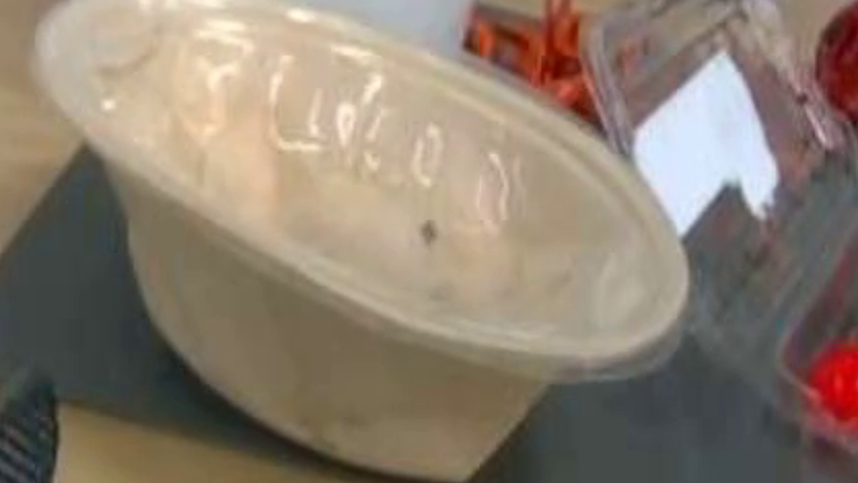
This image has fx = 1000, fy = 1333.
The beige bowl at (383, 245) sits 0.330 m from the camera.
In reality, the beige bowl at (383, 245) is 0.144 m wide.
